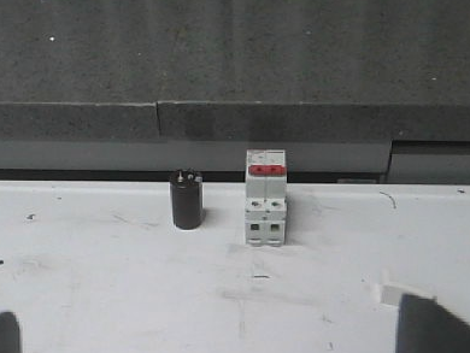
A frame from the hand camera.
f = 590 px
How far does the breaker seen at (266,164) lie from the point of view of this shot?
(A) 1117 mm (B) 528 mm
(B) 528 mm
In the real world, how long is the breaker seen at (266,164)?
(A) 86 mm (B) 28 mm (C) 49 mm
(A) 86 mm
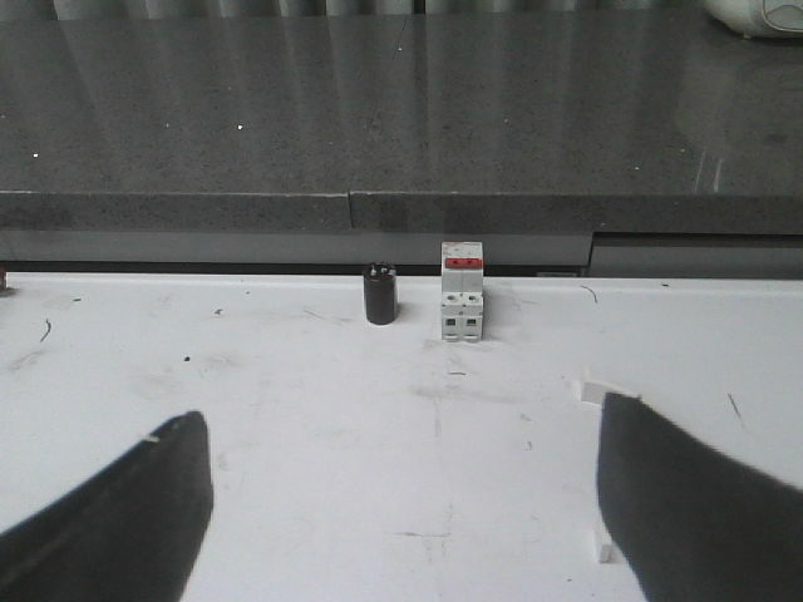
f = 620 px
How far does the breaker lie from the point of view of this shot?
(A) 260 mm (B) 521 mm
(B) 521 mm
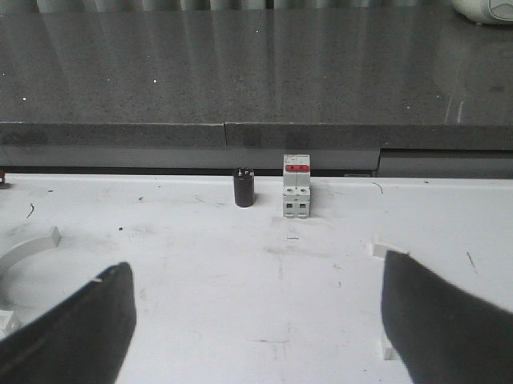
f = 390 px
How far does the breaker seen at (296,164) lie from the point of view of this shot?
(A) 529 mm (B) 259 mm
(A) 529 mm
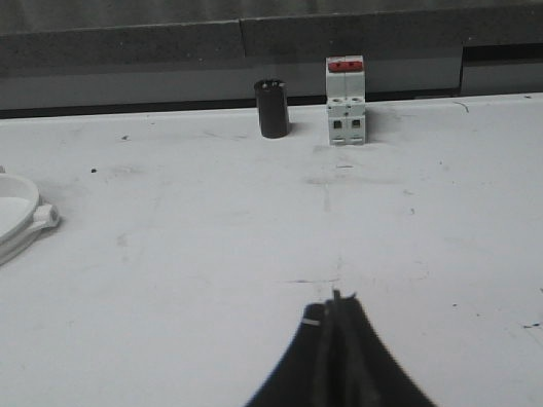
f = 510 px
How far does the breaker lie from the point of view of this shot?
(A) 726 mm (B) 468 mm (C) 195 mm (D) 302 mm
(B) 468 mm
